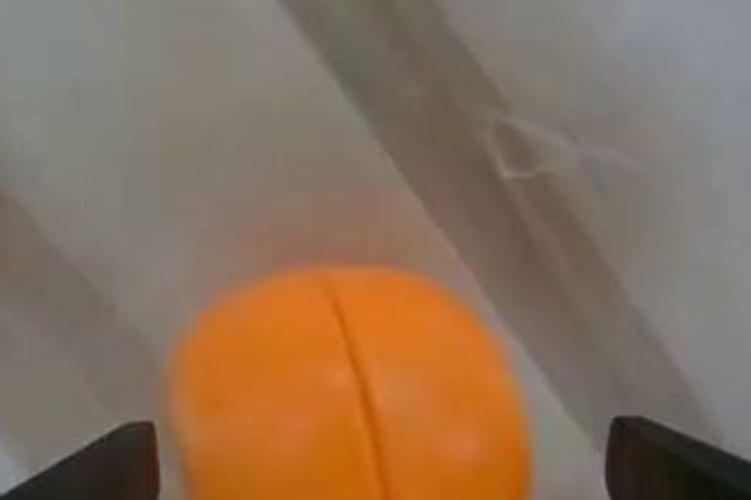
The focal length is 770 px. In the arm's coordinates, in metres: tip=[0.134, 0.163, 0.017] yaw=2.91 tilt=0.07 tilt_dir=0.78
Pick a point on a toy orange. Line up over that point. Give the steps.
Toy orange: at (343, 395)
Where the gripper would land: (387, 446)
Gap right in the picture ≈ -0.007 m
Gap up in the picture ≈ 0.015 m
Picture right, in the arm's axes = (cos(yaw), sin(yaw)) = (cos(2.91), sin(2.91)) = (-0.973, 0.230)
Picture up, in the arm's axes = (-sin(yaw), cos(yaw)) = (-0.230, -0.973)
Move = gap right · picture right + gap up · picture up = -0.007 · (-0.973, 0.230) + 0.015 · (-0.230, -0.973) = (0.003, -0.016) m
Target = tip + move = (0.134, 0.163) + (0.003, -0.016) = (0.137, 0.147) m
Length of the move = √(0.003² + (-0.016)²) = 0.016 m
Lined up before the move (within 0.02 m)? 0.016 < 0.02, so yes
